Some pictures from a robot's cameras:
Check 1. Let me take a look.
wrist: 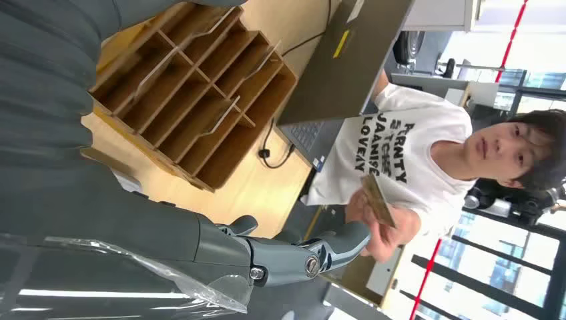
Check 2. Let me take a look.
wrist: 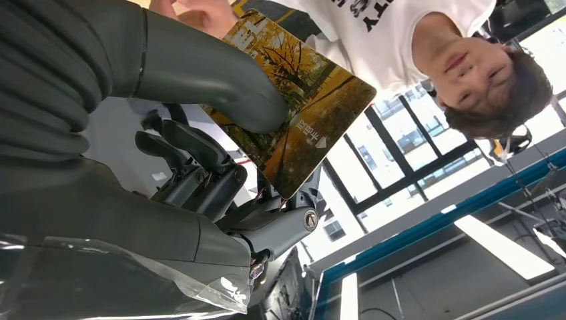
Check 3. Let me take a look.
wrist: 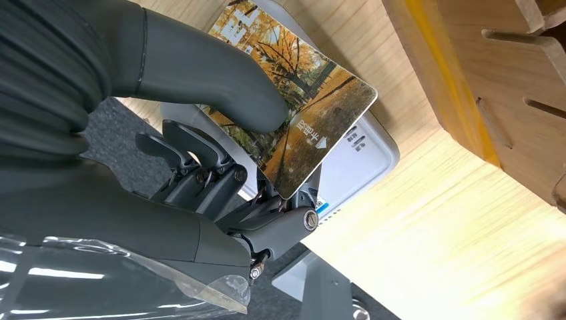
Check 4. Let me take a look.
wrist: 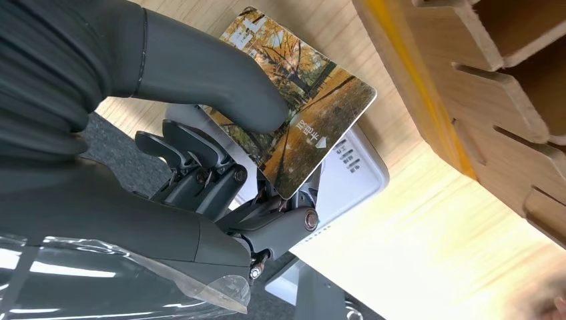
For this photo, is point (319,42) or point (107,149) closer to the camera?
Point (319,42)

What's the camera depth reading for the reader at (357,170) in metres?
Approximately 0.18 m

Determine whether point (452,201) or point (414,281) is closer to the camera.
Point (452,201)

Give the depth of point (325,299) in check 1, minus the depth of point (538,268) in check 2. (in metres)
1.34 m

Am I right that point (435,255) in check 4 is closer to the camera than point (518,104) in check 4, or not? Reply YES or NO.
NO

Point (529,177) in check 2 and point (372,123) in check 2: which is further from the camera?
Point (372,123) in check 2

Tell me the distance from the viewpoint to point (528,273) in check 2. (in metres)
Approximately 2.05 m

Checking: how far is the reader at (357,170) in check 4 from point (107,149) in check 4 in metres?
Approximately 1.01 m

